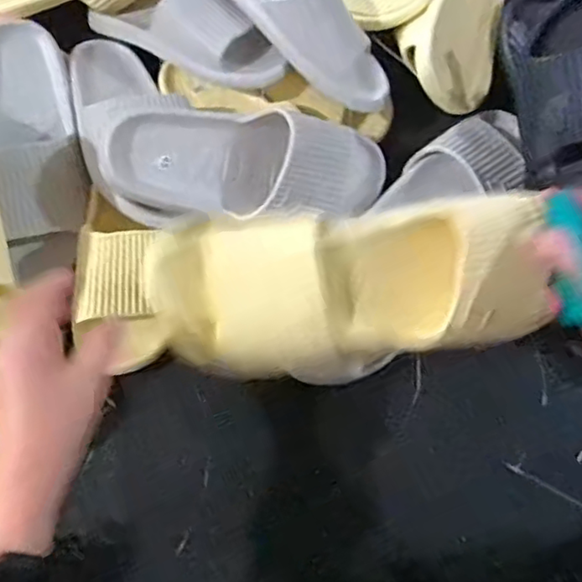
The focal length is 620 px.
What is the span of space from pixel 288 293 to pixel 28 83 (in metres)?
0.38

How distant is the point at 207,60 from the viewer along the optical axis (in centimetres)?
58.6

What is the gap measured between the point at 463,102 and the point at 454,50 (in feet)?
0.18

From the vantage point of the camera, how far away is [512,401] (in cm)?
59.1

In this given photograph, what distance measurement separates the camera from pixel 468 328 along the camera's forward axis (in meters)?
0.43

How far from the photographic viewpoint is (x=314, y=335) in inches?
17.09

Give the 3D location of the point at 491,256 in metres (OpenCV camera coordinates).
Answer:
(0.131, -0.025, 0.423)

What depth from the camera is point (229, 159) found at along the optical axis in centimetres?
55.9

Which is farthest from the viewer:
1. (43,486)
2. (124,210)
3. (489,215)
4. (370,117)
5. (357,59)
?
(370,117)

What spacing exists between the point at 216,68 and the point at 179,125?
0.09 m

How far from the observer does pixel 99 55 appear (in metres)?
0.64

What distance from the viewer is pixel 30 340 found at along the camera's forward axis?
14.01 inches

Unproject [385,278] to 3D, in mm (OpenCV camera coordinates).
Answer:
(63, -10, 429)

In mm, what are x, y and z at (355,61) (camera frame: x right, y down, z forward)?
(64, -228, 602)

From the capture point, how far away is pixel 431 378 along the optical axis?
1.966 feet

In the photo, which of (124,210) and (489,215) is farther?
(124,210)

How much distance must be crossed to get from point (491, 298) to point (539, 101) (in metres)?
0.25

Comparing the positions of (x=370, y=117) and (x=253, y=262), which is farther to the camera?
(x=370, y=117)

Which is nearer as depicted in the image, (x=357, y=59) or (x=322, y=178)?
(x=322, y=178)

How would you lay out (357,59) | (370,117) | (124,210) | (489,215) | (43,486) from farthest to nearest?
(370,117) > (357,59) > (124,210) > (489,215) > (43,486)

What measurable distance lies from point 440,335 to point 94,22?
51.5 centimetres

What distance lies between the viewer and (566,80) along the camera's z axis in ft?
1.86

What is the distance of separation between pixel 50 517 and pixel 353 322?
232 millimetres
